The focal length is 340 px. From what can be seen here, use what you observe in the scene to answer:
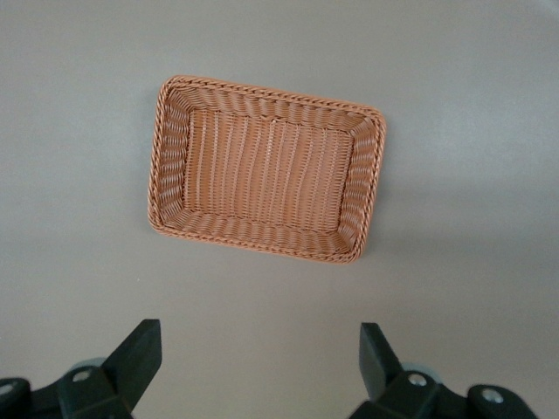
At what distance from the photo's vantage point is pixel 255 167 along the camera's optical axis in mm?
576

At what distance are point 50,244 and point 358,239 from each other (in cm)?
54.7

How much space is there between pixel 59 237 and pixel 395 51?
26.24 inches

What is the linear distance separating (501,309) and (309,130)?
47.4 cm

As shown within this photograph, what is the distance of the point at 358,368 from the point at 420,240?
0.876ft

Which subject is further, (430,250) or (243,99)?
(430,250)

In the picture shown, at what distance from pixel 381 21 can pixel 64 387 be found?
2.014 ft

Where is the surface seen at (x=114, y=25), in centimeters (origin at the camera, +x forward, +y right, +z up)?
(55.2, -27.6, 30.9)

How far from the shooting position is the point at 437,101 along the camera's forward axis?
0.559 meters

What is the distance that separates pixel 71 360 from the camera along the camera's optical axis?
2.110ft

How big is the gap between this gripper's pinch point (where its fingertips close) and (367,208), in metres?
0.390

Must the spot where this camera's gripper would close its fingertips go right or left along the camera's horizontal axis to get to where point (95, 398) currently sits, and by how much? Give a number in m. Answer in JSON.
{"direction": "left", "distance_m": 0.043}

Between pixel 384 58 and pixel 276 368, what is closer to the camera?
pixel 384 58

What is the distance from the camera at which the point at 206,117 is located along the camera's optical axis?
56.7 centimetres

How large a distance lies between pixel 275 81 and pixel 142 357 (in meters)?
0.510

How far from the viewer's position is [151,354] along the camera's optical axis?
143 mm

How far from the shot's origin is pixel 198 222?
1.877 feet

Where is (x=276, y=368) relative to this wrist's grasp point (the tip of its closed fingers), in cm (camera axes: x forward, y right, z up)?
(47.2, -0.1, -23.2)

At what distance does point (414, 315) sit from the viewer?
2.016 ft

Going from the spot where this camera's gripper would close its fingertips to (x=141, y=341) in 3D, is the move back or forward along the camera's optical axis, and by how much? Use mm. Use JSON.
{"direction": "back", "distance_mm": 32}

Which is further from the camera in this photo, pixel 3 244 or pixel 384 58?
pixel 3 244

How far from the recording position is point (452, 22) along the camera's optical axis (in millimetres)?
540

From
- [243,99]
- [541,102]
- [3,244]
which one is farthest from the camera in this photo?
[3,244]

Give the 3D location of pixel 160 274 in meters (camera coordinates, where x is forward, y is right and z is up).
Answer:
(0.614, -0.222, -0.112)

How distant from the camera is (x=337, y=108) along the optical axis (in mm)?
503

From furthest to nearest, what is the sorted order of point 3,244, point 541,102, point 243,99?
point 3,244
point 541,102
point 243,99

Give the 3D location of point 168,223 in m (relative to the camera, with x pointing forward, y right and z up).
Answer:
(0.546, -0.184, -0.017)
